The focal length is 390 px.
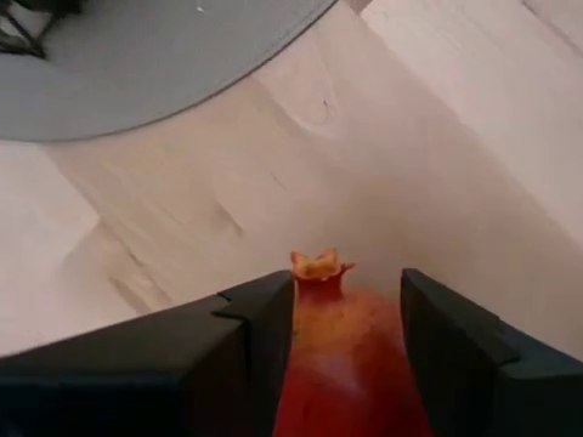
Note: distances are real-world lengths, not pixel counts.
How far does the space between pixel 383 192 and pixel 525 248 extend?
0.060m

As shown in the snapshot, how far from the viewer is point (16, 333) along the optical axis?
192 mm

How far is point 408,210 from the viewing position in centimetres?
15.6

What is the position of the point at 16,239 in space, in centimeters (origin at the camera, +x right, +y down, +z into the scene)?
(-12.8, 1.0, 18.6)

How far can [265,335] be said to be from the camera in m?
0.070

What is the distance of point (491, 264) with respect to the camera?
0.152 m

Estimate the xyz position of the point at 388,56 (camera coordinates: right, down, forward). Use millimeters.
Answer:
(38, -64, 151)

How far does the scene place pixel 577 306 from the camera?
148 millimetres

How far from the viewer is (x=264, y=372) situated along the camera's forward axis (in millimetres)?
70

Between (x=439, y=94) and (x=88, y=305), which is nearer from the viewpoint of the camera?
(x=439, y=94)

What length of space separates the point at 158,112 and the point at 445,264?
5.32 inches

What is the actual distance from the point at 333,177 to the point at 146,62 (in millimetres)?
93

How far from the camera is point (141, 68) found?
16.7 centimetres

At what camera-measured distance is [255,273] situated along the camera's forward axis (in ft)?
0.557

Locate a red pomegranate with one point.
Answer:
(339, 352)
